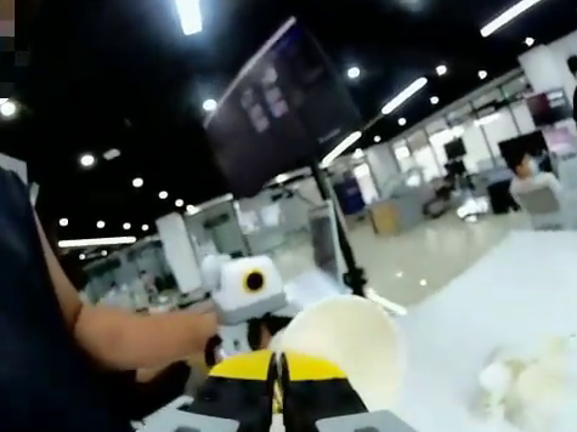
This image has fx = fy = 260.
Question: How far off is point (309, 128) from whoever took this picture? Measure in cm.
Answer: About 61.2 cm.

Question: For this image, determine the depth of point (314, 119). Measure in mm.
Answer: Maybe 592 mm.

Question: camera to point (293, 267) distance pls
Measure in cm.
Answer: The camera is 522.1 cm from point (293, 267).

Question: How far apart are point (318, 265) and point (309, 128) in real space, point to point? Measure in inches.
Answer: That's roughly 19.2 in.

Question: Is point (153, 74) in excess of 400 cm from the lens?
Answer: no

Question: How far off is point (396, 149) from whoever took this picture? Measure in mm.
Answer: Maybe 5231 mm.

